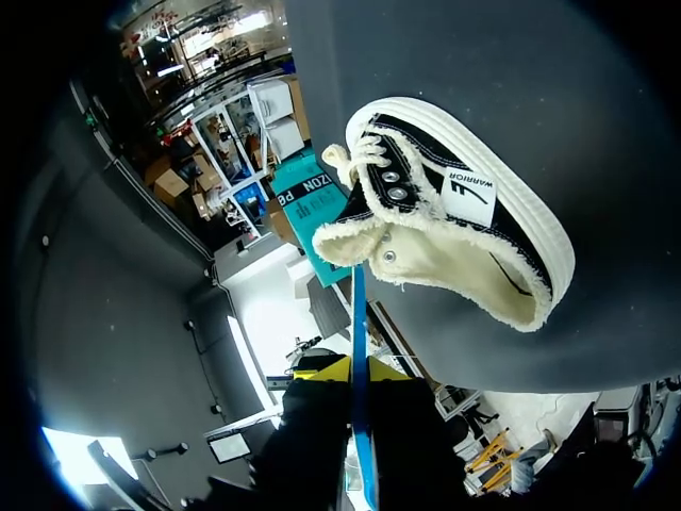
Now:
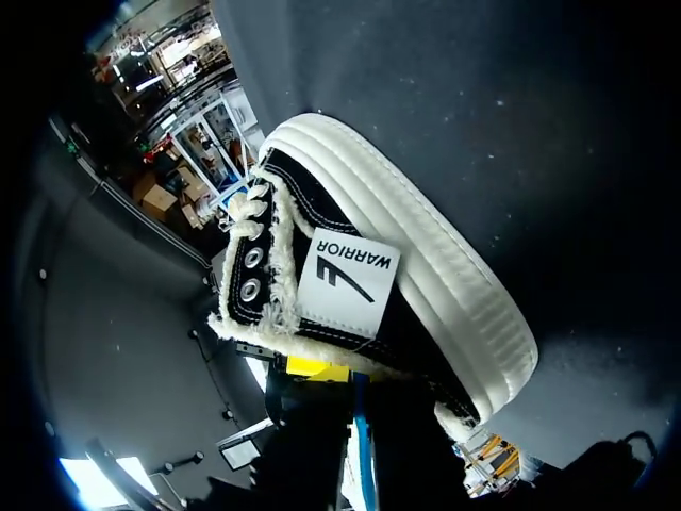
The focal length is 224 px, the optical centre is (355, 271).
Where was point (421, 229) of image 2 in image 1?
[503, 173]
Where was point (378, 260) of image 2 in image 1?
[485, 183]
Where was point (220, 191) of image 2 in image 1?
[232, 184]
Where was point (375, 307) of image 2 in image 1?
[488, 207]
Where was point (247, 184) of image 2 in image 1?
[259, 180]
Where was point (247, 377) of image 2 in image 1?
[238, 373]
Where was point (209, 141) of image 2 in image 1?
[227, 132]
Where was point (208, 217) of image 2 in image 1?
[216, 209]
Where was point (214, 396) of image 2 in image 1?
[204, 389]
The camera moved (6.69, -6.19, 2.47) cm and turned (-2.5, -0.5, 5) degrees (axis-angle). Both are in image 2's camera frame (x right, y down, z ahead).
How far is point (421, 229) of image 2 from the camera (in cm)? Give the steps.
In image 1: (503, 173)
Lens distortion: too large to triangulate
Depth by eye ≈ 8.6 cm
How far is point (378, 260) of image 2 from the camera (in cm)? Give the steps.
In image 1: (485, 183)
Lens distortion: too large to triangulate
Depth by eye ≈ 8.2 cm
